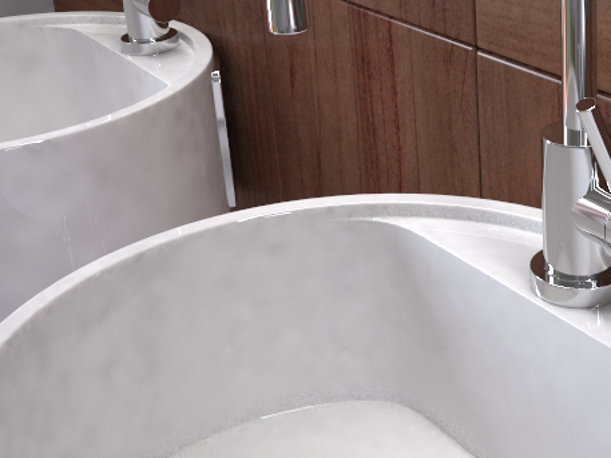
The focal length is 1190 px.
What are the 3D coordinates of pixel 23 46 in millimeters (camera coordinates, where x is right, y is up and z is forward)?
(-309, 201, 1304)

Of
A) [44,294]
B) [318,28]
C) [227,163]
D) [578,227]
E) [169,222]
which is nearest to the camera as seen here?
[578,227]

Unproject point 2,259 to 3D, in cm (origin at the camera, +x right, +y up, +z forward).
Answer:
(-25, -2, 98)

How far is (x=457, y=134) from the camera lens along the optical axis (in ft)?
2.74

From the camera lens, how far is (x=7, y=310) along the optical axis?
100 cm

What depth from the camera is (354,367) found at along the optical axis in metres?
0.84

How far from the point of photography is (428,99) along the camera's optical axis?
855mm

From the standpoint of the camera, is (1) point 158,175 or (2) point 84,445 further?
(1) point 158,175

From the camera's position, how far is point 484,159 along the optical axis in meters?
0.81

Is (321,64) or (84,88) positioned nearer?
(321,64)

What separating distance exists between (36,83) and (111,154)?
38 centimetres

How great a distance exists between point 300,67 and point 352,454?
37 cm

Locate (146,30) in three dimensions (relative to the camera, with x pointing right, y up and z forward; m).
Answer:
(-0.16, 0.20, 1.16)

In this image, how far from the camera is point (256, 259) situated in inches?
31.3

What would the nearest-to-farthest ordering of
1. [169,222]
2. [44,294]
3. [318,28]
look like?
[44,294]
[318,28]
[169,222]

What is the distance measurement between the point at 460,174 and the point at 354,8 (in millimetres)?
162

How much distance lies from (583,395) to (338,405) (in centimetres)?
24

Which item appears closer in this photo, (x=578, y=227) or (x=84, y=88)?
(x=578, y=227)

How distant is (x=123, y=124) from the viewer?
0.98 m

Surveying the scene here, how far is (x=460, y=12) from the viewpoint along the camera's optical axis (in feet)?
2.58

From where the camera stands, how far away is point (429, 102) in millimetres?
854

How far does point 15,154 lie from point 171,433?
0.90ft

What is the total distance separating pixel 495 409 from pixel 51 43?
2.48 ft
